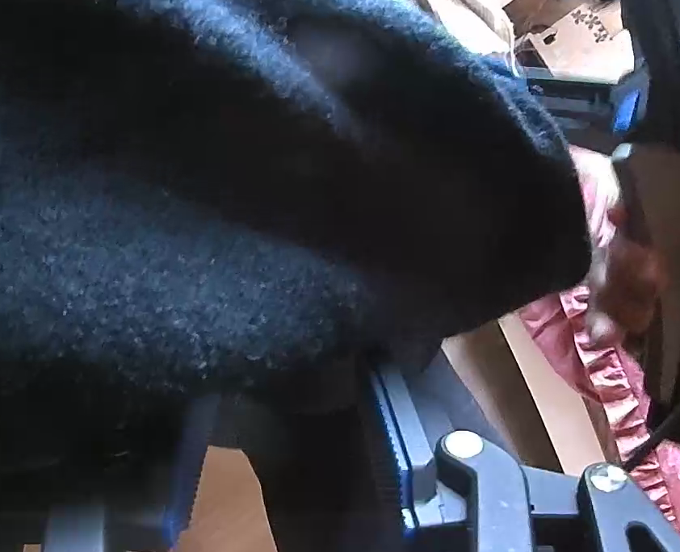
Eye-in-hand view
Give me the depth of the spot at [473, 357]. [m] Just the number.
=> 1.31
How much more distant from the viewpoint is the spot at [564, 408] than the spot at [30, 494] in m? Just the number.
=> 1.11
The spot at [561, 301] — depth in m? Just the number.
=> 1.10
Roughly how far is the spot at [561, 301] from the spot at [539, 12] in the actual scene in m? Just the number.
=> 2.27
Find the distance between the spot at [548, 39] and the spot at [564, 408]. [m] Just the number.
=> 2.37
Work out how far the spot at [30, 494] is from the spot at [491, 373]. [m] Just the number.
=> 1.34
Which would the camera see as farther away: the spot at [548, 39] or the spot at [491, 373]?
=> spot at [548, 39]
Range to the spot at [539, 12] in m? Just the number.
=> 2.53
